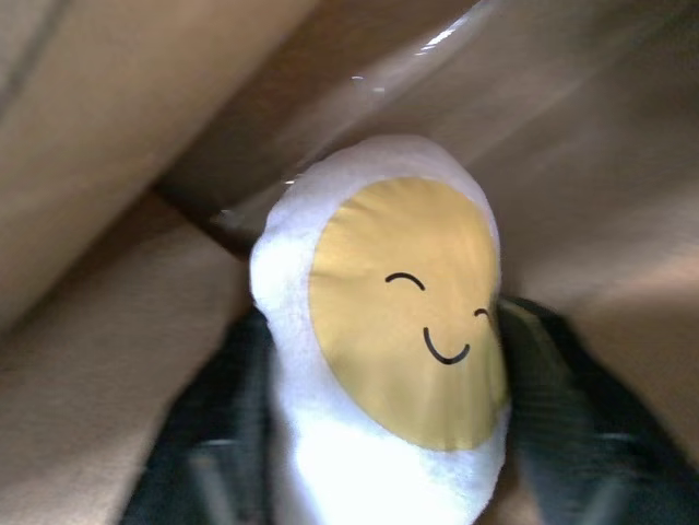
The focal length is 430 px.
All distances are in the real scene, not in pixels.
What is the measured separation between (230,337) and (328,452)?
1.13 inches

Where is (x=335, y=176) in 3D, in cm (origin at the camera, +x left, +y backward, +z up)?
(0.1, -9.0, 1.8)

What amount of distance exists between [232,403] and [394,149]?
0.063m

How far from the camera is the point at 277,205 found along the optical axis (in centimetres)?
9.9

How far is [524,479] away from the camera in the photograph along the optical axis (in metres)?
0.080

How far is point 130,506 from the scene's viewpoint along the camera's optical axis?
6.3cm

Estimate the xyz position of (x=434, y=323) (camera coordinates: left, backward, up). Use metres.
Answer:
(-0.018, -0.085, -0.012)

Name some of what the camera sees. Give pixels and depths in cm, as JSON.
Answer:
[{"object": "white egg-shaped plush toy", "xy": [387, 329], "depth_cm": 8.1}]

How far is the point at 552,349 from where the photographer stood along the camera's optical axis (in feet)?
0.246

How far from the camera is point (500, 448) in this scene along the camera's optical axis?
0.280ft

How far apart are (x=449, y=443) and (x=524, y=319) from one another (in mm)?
28

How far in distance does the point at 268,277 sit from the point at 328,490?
0.042 meters

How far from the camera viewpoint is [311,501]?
0.267 ft

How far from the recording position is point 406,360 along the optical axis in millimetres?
81

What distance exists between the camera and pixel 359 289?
81 mm
